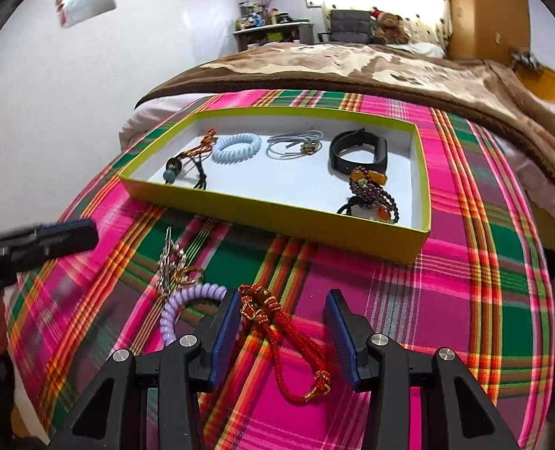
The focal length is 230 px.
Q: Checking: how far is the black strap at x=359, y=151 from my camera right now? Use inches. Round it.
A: It's roughly 9 in from the lens.
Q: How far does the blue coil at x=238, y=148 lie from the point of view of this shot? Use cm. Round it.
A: About 25 cm from the camera.
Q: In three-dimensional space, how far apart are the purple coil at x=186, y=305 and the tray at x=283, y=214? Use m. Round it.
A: It's about 0.08 m.
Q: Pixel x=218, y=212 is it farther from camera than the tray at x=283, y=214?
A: yes
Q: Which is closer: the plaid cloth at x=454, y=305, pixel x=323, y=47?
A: It's the plaid cloth at x=454, y=305.
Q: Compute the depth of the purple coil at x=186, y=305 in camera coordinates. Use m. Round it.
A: Around 0.14 m.
